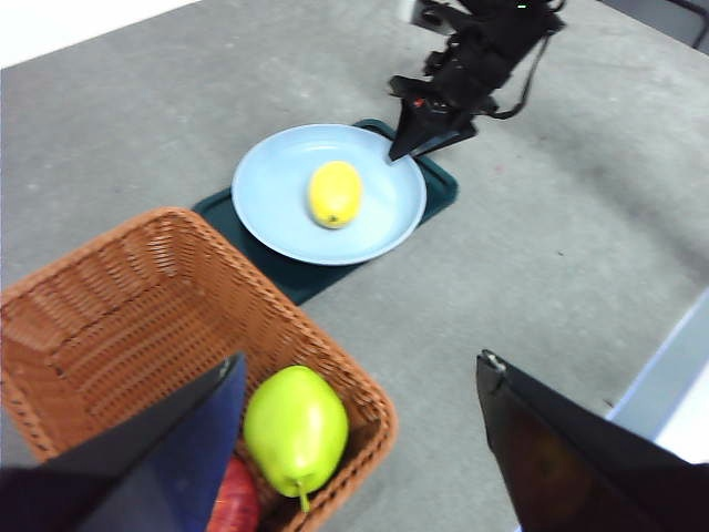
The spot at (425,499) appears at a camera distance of 0.387 m.
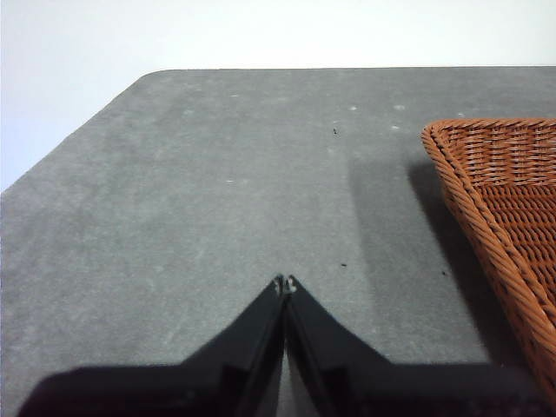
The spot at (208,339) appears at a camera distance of 0.250 m.
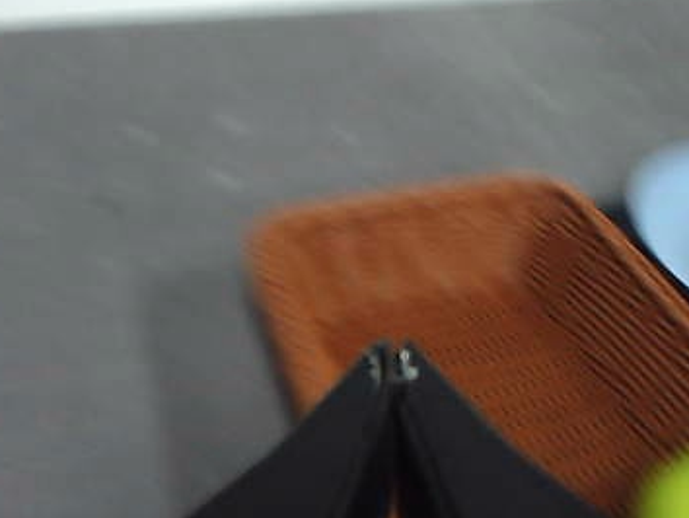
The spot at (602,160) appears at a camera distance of 0.637 m.
